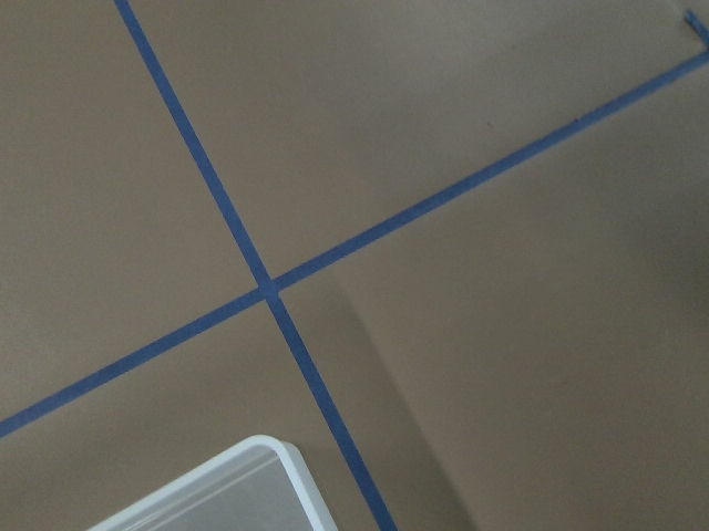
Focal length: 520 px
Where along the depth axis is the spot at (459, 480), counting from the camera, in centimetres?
about 33.2 cm
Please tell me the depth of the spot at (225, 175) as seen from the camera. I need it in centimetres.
about 38.4 cm
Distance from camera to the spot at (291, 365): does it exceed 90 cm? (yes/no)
no
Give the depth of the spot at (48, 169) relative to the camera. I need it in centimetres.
about 38.5 cm
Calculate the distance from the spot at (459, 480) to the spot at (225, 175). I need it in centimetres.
about 26.8 cm
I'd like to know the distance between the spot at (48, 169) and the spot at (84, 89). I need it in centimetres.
about 7.1 cm
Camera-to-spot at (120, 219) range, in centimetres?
about 37.6 cm
